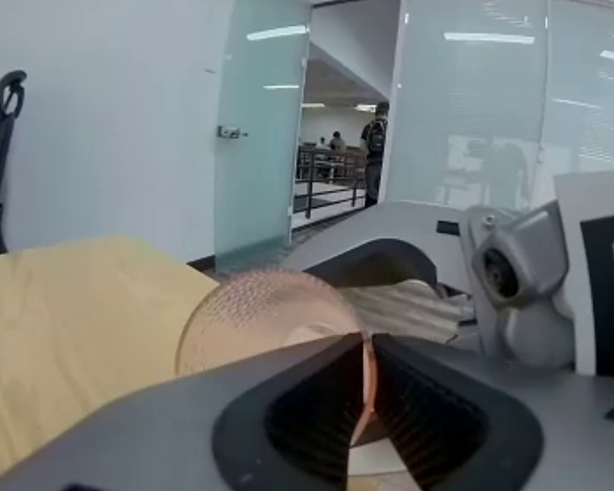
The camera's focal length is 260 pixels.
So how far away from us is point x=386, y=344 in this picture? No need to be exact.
4 in
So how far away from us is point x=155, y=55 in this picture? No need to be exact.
46 in
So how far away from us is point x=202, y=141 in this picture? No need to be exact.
63 in
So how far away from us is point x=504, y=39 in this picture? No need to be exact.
45 in
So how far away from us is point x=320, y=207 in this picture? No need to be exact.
143 in
